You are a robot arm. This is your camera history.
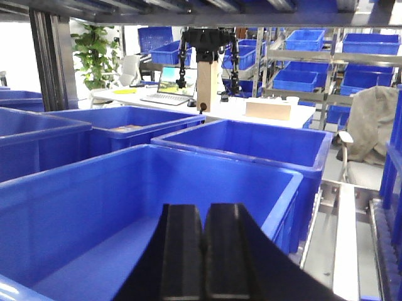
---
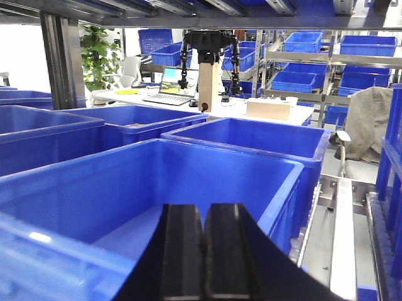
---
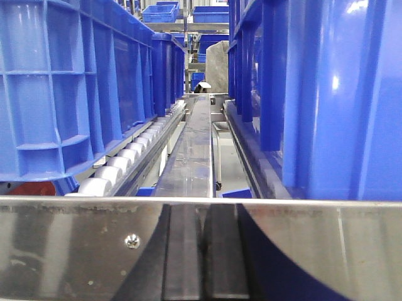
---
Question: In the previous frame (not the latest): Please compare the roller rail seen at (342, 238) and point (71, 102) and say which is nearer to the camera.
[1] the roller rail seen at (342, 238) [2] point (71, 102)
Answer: 1

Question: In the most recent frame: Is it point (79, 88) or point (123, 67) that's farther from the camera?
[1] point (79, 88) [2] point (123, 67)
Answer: 2

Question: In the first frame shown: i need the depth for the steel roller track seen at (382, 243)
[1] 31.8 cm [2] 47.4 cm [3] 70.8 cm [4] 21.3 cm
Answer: 3

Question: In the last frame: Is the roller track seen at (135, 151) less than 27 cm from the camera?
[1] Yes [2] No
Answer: 2

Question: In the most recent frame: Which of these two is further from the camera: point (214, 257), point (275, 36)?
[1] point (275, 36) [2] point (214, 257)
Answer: 1

